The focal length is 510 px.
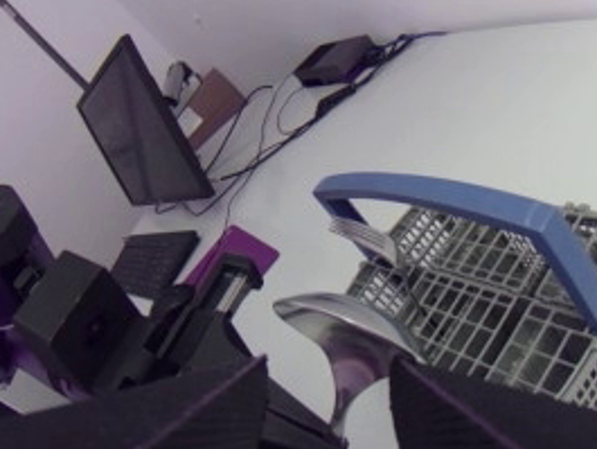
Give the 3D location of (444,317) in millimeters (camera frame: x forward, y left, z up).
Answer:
(332, -98, -62)

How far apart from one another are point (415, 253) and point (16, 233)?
29.7 cm

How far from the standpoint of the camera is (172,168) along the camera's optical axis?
109.7 cm

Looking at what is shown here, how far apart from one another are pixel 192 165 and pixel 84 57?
1.976 m

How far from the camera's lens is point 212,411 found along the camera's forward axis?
0.064 meters

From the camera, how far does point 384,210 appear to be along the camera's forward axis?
697 mm

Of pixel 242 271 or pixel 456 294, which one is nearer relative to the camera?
pixel 242 271

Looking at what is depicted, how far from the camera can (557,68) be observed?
63.3cm

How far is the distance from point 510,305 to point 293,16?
51.01 inches

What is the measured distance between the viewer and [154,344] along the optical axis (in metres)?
0.227

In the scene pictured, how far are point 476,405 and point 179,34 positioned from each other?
251.4cm

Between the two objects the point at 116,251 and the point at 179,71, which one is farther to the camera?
the point at 116,251

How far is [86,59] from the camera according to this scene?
8.387ft

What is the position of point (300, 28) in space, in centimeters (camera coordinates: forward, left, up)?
(143.1, -0.1, 57.6)

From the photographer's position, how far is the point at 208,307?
0.252 m

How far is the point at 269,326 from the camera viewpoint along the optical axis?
0.697 meters

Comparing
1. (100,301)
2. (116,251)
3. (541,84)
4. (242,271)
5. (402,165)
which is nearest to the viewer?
(100,301)

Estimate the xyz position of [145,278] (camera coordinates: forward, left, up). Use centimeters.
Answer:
(114.2, 35.4, -12.3)

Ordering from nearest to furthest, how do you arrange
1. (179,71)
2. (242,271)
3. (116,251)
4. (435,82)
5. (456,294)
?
1. (242,271)
2. (456,294)
3. (435,82)
4. (179,71)
5. (116,251)

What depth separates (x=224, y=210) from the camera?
1.125 metres

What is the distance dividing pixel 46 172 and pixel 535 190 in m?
2.680

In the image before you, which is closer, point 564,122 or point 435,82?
point 564,122

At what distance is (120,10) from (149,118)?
193.1cm
